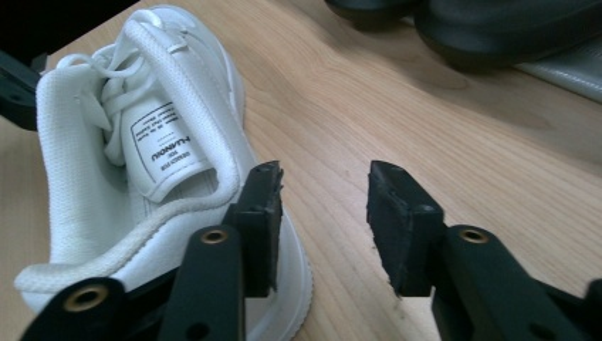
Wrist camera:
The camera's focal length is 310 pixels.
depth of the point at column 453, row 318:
6.6 cm.
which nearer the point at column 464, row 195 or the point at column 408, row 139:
The point at column 464, row 195.
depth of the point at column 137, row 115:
16.0 cm.
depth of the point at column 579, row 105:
16.5 cm.
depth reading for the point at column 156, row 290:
6.4 cm.
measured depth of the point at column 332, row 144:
19.7 cm.
